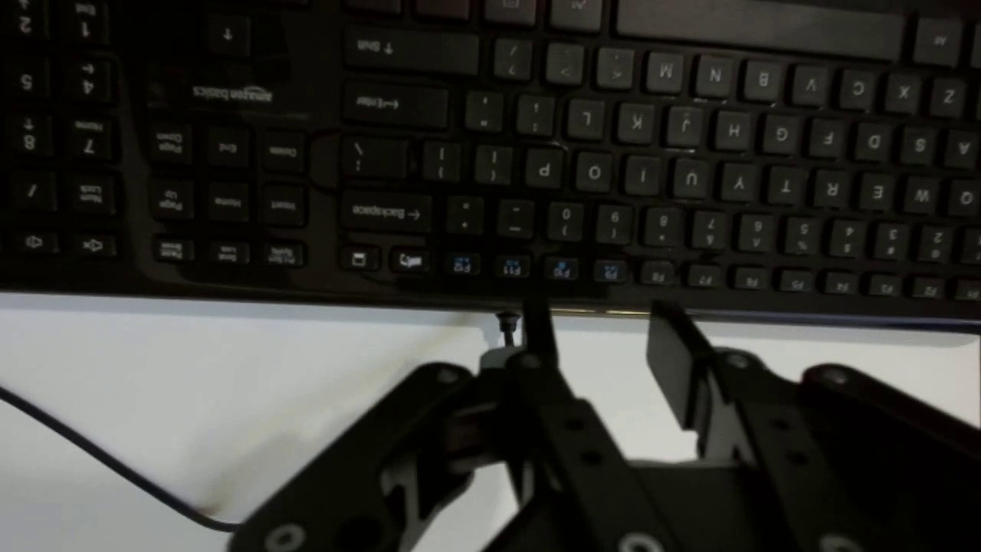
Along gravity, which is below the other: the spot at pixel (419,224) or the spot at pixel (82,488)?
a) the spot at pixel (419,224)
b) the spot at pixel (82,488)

b

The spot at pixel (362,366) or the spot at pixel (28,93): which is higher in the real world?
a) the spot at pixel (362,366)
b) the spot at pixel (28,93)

b

